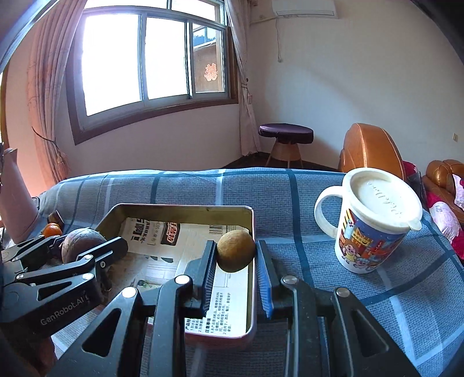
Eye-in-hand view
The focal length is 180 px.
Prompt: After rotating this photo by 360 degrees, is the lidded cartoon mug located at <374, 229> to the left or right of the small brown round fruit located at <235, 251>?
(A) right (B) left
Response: (A) right

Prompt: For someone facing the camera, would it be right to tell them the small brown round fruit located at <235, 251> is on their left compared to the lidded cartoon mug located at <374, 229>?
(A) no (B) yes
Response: (A) no

